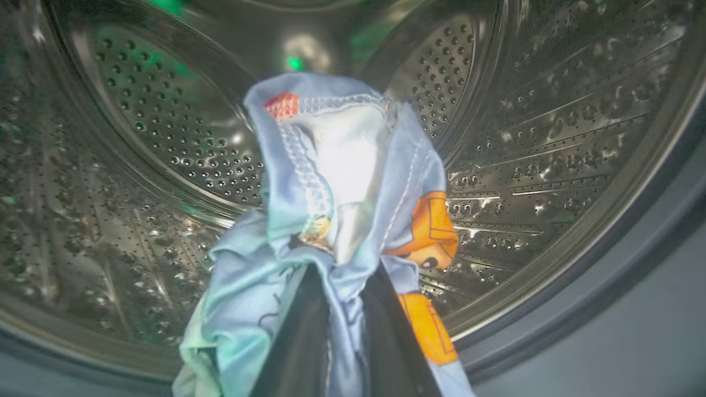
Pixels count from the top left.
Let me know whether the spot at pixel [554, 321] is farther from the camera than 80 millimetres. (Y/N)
Y
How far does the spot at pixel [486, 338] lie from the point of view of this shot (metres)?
~0.206 metres
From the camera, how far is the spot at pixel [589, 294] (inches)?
~6.6 inches
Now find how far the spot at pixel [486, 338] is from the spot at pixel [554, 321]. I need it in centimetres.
~4.9 centimetres
